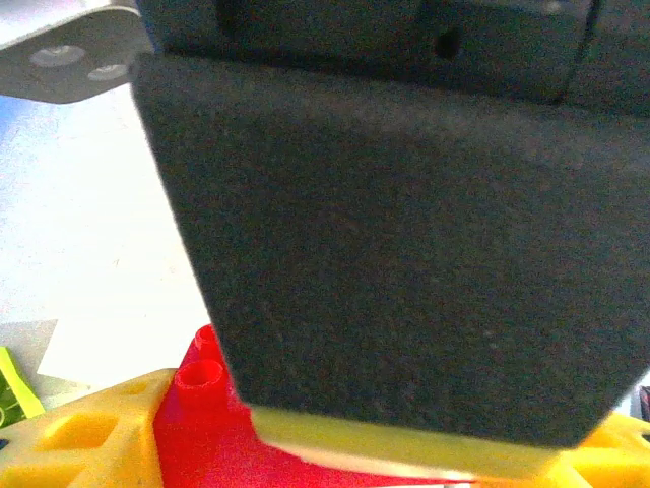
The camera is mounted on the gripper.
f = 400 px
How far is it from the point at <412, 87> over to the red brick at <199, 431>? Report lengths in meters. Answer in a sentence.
The point at <412, 87> and the red brick at <199, 431> are 0.065 meters apart.
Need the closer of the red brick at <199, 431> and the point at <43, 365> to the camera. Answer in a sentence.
Of the two, the red brick at <199, 431> and the point at <43, 365>, the one nearest the camera is the red brick at <199, 431>.
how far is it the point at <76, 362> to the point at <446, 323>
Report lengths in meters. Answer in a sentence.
The actual distance between the point at <76, 362> and the point at <446, 323> is close to 0.240 meters.
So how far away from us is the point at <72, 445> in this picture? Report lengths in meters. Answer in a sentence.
Seen from the camera, the point at <72, 445> lies at a depth of 0.063 meters.
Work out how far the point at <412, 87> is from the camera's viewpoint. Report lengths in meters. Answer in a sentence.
Relative to the camera, the point at <412, 87> sits at a depth of 0.033 meters.
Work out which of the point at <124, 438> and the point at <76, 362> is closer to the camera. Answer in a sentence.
Of the point at <124, 438> and the point at <76, 362>, the shallower in depth is the point at <124, 438>.
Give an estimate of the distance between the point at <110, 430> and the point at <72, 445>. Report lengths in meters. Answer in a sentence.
The estimated distance from the point at <72, 445> to the point at <110, 430> is 0.007 meters.
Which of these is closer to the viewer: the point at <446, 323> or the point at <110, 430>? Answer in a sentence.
Of the point at <446, 323> and the point at <110, 430>, the one in front from the camera's view is the point at <446, 323>.
